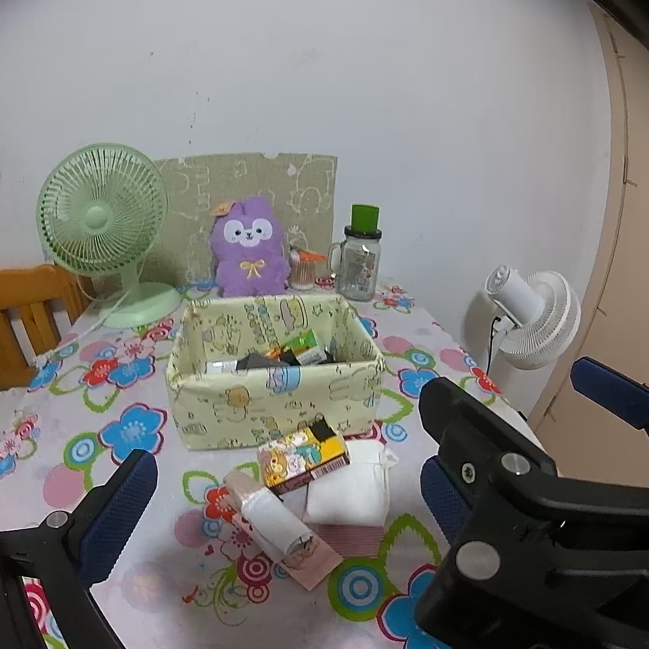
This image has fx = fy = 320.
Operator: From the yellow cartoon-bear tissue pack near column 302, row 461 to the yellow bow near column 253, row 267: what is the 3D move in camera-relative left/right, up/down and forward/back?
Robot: left 7.3cm, up 25.5cm, forward 28.9cm
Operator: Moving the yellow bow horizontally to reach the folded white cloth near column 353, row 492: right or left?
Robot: right
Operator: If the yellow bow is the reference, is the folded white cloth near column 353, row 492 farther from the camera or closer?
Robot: closer
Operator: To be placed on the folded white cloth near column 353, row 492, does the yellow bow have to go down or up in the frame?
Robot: down
